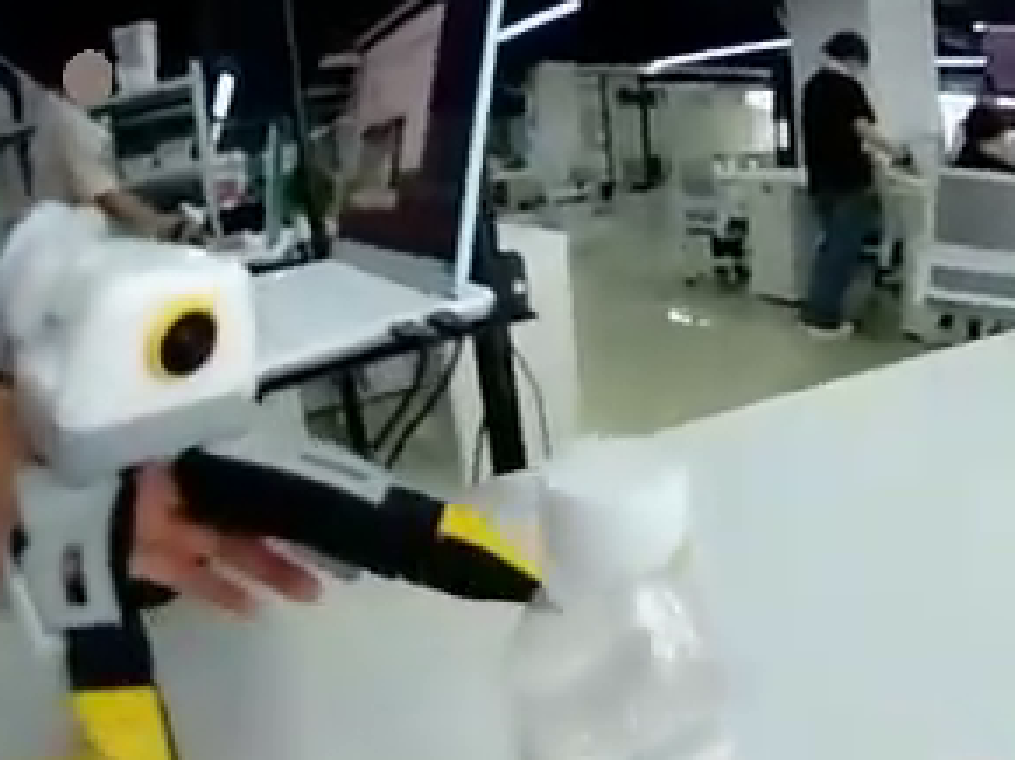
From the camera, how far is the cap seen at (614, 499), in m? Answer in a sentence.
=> The cap seen at (614, 499) appears at a camera distance of 0.143 m.
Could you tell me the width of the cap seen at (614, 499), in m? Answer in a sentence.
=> The real width of the cap seen at (614, 499) is roughly 0.029 m.
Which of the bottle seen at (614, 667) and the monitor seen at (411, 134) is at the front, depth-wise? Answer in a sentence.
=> Looking at the bottle seen at (614, 667) and the monitor seen at (411, 134), what sits nearer the lens is the bottle.
